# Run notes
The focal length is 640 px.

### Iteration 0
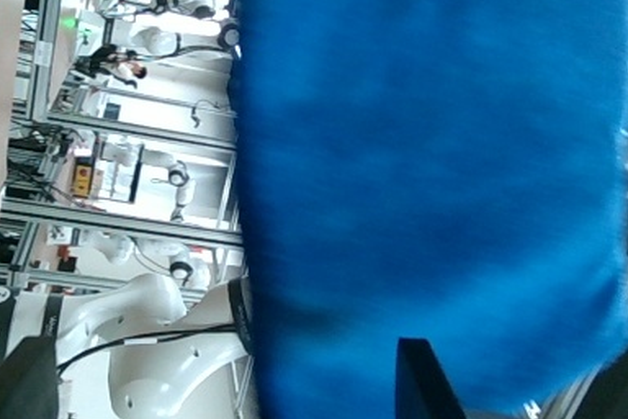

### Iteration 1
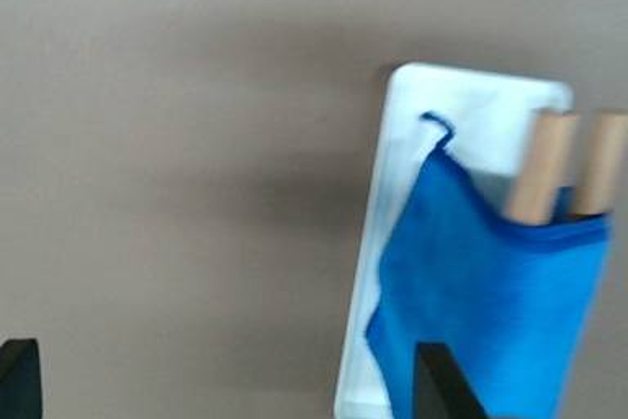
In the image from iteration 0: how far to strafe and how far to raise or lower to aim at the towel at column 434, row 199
Right by 72 mm, up by 35 mm

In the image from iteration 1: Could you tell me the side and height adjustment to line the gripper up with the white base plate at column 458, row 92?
Right by 124 mm, up by 72 mm

